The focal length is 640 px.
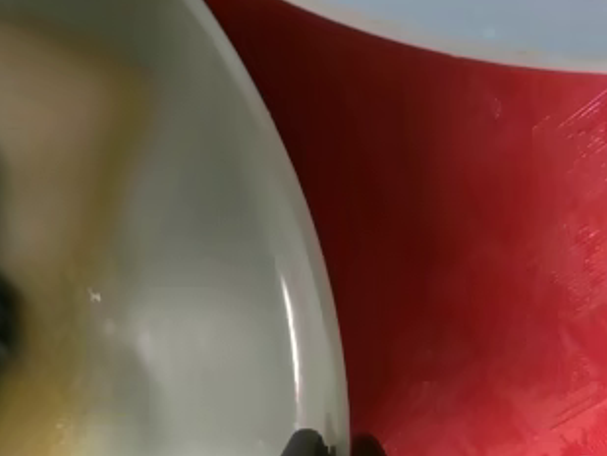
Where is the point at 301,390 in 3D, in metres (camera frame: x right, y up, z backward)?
(0.000, -0.025, -0.099)

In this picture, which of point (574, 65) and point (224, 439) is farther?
point (224, 439)

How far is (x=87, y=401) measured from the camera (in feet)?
0.36

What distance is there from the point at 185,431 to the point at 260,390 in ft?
0.05

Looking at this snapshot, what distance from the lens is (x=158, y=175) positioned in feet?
0.32

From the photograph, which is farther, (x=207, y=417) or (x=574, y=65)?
(x=207, y=417)

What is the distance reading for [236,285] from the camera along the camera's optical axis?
98mm

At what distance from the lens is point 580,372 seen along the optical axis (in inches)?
3.53

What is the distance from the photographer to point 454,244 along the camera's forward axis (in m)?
0.09

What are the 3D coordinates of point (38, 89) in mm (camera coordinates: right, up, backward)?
(-41, 21, -100)

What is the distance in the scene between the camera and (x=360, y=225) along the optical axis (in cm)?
9.6

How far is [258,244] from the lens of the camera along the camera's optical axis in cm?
9.6

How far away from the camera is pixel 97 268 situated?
0.343 feet

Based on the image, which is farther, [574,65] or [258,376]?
[258,376]

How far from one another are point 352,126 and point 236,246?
25 mm

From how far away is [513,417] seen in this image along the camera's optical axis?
94mm

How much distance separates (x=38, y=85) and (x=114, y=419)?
2.21 inches

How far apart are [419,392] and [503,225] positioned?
29 millimetres

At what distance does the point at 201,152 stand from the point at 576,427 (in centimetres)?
6.9

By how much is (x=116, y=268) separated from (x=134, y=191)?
1.3cm

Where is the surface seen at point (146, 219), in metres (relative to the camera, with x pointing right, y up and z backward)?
(-0.024, 0.001, -0.100)
